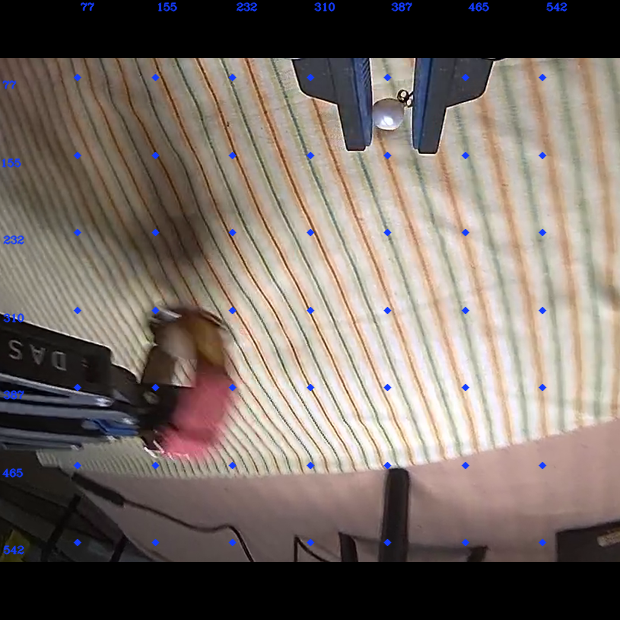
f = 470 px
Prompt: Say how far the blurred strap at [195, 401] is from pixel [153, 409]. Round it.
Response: 0.02 m

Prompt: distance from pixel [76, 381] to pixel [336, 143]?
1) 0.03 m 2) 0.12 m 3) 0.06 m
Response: 2)

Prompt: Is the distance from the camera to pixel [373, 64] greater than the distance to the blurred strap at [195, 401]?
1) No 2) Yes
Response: 1)

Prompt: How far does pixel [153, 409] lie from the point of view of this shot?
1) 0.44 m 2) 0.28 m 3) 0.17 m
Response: 3)

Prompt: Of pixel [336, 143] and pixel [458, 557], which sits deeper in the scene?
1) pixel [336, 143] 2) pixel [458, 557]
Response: 2)

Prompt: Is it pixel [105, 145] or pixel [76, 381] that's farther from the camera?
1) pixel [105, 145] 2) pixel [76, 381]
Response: 1)

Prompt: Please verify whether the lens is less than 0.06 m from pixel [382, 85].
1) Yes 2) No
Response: 2)

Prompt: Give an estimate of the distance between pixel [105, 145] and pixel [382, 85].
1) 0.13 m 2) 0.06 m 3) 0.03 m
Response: 1)

